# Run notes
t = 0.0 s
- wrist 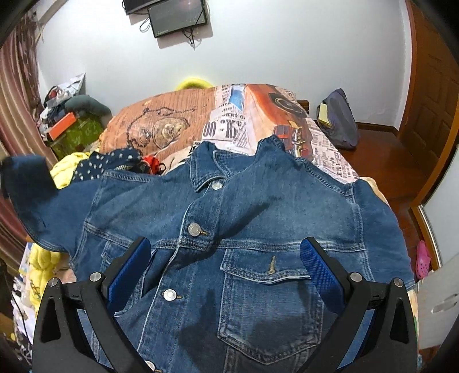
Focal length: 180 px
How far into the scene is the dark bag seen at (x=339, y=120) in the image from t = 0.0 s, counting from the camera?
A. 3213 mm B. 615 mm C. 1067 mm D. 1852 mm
C.
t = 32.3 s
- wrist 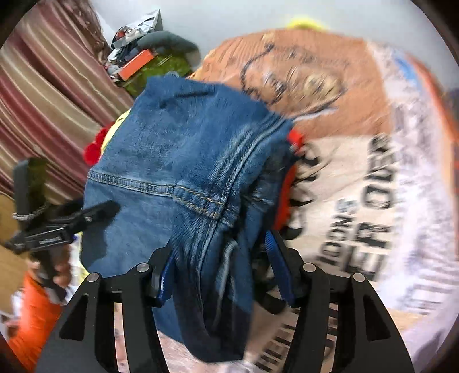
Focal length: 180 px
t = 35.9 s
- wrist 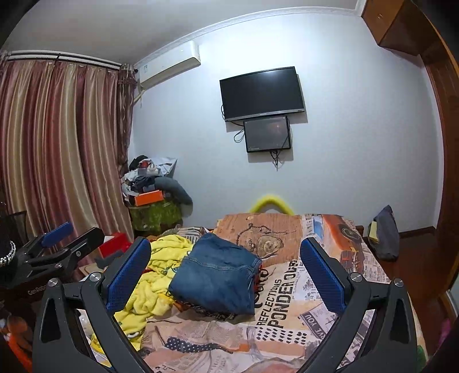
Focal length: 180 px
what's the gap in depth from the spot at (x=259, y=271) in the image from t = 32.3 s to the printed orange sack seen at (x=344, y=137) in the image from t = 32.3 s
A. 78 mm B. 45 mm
B.
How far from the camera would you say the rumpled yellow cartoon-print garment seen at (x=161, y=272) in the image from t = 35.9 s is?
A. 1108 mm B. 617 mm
B.
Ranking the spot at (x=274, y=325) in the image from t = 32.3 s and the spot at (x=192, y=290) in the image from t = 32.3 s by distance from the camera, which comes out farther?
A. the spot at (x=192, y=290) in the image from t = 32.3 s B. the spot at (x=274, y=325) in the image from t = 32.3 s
B.
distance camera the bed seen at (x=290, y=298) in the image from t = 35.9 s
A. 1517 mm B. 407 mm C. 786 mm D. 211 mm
B.
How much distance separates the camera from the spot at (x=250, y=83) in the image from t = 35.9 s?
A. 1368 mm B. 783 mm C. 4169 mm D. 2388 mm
A.
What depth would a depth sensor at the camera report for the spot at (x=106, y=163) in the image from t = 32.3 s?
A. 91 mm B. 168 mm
B.
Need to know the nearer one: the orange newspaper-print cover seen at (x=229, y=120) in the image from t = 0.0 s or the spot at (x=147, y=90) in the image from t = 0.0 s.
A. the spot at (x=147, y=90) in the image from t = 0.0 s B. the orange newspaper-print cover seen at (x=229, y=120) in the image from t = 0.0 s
B.
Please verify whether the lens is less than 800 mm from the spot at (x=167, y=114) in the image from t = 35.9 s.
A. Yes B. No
B.
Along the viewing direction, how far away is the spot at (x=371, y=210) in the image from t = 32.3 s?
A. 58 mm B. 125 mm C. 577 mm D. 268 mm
B.
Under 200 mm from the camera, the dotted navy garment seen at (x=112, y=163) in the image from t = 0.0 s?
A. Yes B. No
B.
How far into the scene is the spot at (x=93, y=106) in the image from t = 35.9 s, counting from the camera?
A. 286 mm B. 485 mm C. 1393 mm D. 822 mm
C.
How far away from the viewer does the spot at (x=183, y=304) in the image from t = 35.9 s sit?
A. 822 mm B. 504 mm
B.
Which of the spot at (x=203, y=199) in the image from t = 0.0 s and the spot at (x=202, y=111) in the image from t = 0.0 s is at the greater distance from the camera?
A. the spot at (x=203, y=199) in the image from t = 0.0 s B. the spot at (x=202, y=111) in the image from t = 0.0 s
B.
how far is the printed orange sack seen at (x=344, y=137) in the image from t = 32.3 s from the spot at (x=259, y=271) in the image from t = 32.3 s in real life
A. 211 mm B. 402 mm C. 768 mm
A.
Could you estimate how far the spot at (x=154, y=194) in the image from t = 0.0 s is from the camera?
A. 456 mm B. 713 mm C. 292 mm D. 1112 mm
C.
